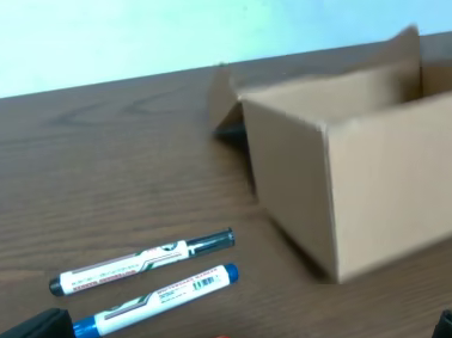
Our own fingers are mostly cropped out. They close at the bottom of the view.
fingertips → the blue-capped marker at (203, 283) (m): 0.186
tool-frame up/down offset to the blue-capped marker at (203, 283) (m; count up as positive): -0.106
